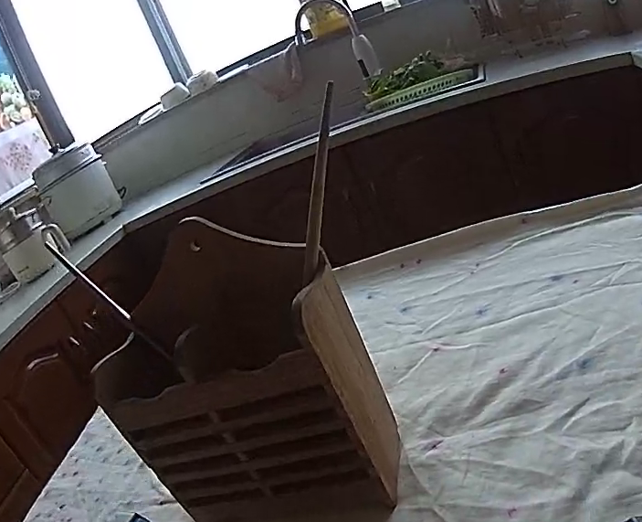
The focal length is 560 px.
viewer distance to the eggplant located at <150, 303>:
No eggplant in view
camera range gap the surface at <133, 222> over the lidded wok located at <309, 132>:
Lidded wok not found
